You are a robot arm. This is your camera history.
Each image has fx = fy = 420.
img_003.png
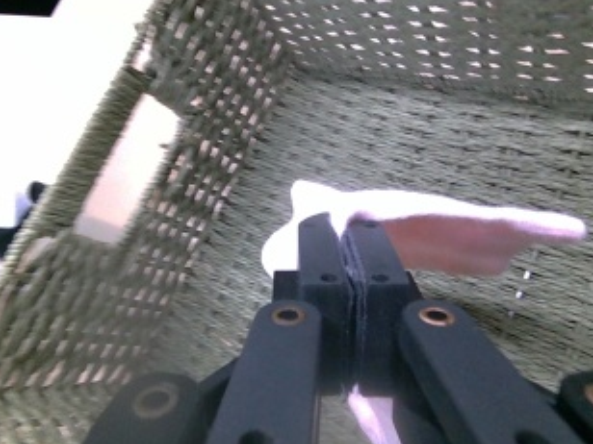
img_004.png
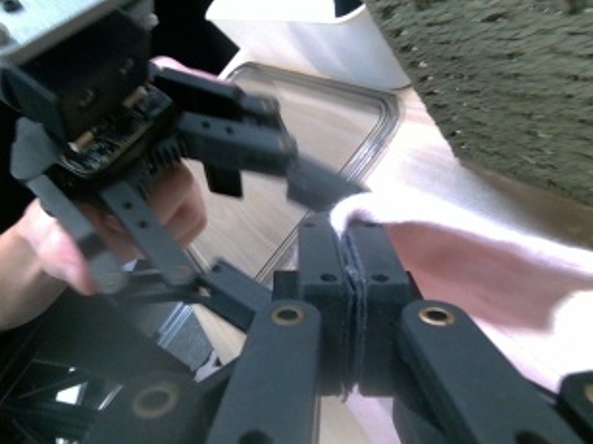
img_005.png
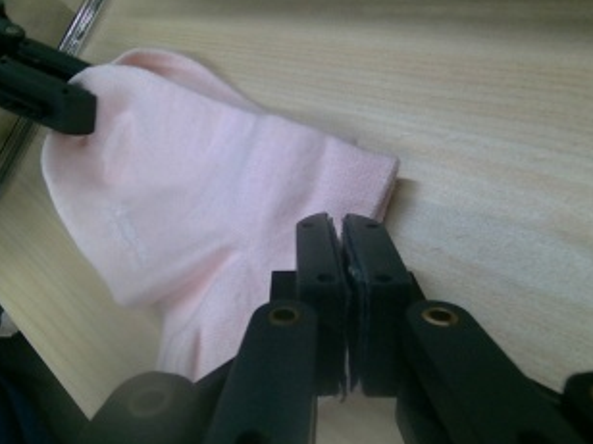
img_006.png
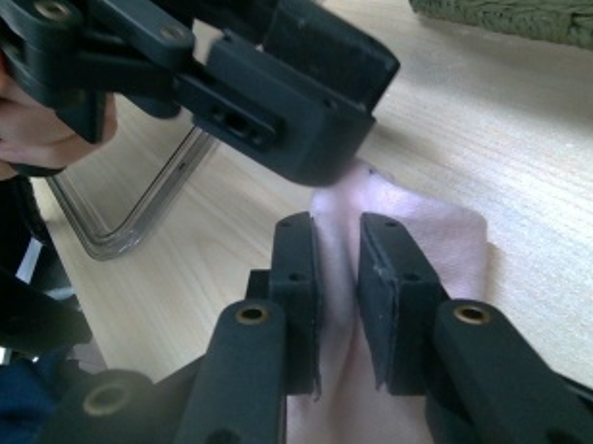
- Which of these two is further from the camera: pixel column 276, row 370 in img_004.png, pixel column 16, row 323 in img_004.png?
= pixel column 16, row 323 in img_004.png
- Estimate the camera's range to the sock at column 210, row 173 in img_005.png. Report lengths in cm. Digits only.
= 15.5
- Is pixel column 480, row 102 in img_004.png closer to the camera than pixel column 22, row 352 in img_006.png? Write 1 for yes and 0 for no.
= 1
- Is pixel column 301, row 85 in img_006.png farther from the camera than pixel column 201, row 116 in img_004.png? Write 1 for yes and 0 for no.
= 0
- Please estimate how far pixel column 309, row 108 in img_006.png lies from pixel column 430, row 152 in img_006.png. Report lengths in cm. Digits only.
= 6.4
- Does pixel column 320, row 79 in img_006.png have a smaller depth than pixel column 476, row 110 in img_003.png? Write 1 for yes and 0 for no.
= 1
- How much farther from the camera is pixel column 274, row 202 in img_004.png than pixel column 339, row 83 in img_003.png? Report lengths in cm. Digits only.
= 6.2
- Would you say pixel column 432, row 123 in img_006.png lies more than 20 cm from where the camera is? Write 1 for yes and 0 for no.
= 0
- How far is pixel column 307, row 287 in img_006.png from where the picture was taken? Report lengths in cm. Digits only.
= 6.4
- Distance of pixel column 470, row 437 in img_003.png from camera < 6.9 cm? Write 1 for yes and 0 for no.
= 1
